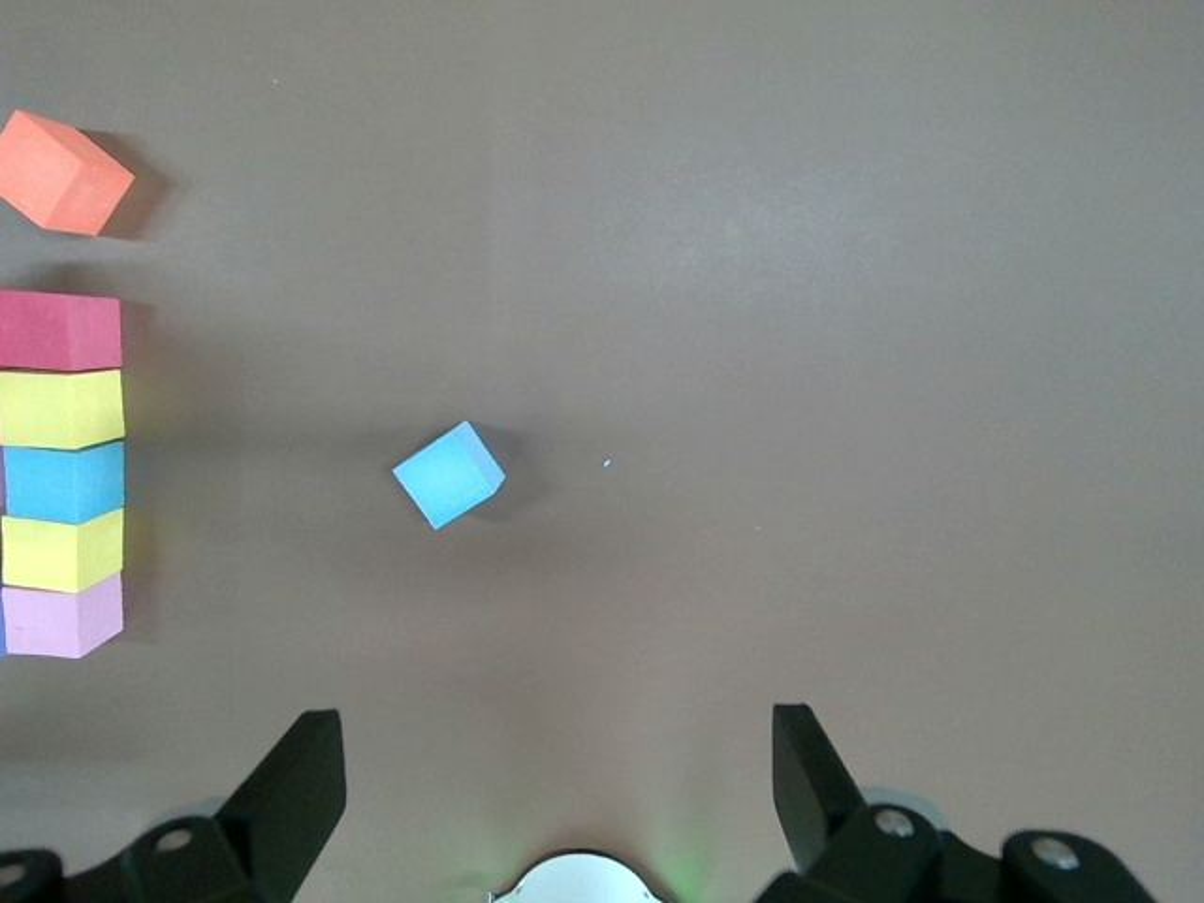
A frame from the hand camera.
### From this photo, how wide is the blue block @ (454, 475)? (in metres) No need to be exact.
A gripper closing on the blue block @ (454, 475) needs an opening of about 0.07 metres.

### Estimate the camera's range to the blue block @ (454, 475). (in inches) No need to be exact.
The blue block @ (454, 475) appears at a camera distance of 23 inches.

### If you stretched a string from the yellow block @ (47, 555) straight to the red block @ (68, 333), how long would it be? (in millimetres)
The estimated distance from the red block @ (68, 333) to the yellow block @ (47, 555) is 187 millimetres.

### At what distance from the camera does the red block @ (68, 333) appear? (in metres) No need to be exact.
The red block @ (68, 333) appears at a camera distance of 0.57 metres.

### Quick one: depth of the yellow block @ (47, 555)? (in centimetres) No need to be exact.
From the lens, the yellow block @ (47, 555) is about 60 centimetres away.

